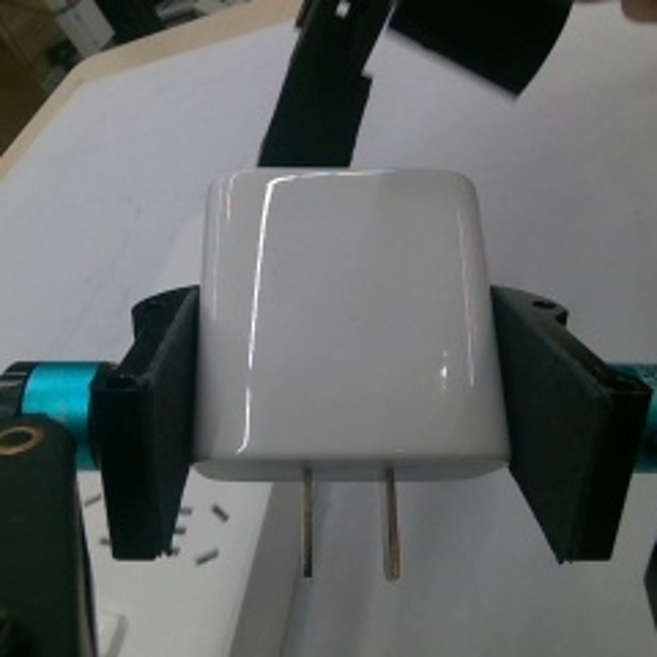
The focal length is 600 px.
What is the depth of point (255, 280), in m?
0.089
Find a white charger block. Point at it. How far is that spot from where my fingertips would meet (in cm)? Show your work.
Where the fingertips would meet: at (341, 368), depth ~ 11.4 cm
White charger block: at (349, 362), depth ~ 8.4 cm
Forward = object depth - fingertip depth = 8.4 - 11.4 = -3.0 cm
Right of the fingertips ~ -0.1 cm
Down from the fingertips ~ -0.3 cm
Total distance = sqrt(forward**2 + right**2 + down**2) = sqrt((-3.0)**2 + (-0.1)**2 + (-0.3)**2) = 3.0 cm
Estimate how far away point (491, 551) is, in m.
0.177
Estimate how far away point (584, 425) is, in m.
0.068
